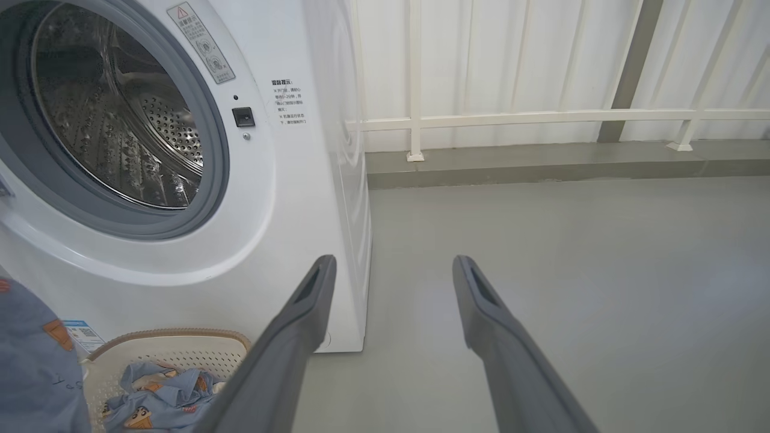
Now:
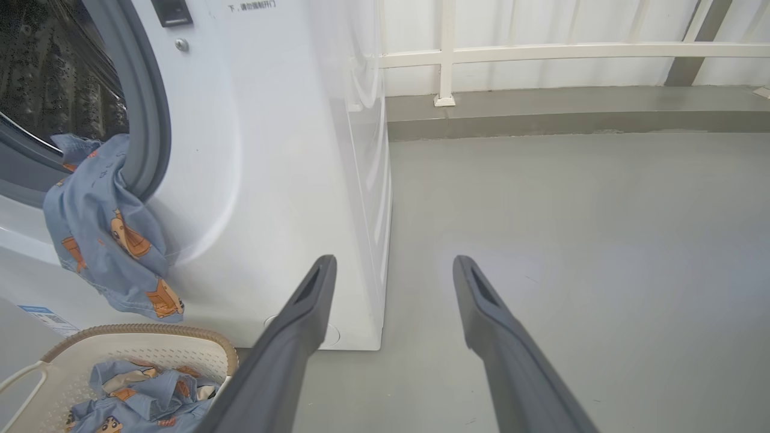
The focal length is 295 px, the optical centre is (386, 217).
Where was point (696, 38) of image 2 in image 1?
[612, 106]
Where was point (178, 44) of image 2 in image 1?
[244, 136]
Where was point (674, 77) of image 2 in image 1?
[603, 136]
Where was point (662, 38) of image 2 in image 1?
[587, 107]
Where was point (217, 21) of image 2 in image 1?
[272, 128]
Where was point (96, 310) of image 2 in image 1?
[130, 321]
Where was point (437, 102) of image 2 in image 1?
[409, 158]
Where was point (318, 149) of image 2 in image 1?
[322, 195]
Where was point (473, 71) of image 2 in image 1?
[439, 133]
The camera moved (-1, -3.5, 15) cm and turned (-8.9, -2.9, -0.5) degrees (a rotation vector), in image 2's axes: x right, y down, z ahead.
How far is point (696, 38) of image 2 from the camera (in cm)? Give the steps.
Match in image 1: (612, 106)
Lens distortion: too large to triangulate
Depth by eye: about 85.6 cm
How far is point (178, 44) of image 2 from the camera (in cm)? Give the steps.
Match in image 1: (244, 136)
Lens distortion: too large to triangulate
Depth by eye: about 19.8 cm
